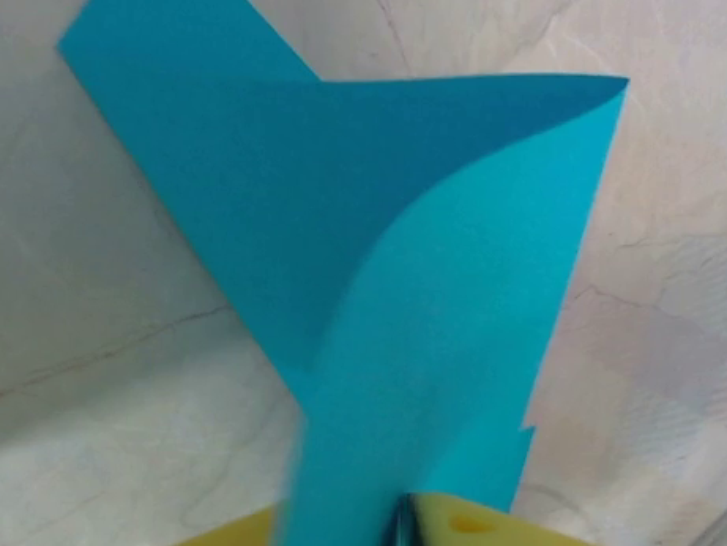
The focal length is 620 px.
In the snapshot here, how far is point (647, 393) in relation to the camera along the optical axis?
272 millimetres

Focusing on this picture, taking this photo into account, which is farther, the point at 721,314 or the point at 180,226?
the point at 721,314

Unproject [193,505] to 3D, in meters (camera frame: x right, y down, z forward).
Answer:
(-0.034, 0.046, 0.122)

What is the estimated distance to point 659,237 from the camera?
0.221 metres

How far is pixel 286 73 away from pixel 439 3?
1.55 inches

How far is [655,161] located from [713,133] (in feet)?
0.133

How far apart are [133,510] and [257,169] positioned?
0.233 feet

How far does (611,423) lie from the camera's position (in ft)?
0.840

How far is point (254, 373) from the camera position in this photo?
12.1 cm

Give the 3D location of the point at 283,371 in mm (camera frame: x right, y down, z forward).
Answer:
(-16, 20, 124)

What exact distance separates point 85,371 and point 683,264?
8.95 inches

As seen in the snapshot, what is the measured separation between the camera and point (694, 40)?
0.612 ft

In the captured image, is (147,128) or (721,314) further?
(721,314)

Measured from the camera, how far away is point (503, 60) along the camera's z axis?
0.442ft

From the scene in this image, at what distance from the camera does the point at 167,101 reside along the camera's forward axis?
0.270ft

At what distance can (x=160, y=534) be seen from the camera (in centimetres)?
11.9

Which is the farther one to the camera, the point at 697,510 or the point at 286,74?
the point at 697,510

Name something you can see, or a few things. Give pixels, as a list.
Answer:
- paper [393, 224]
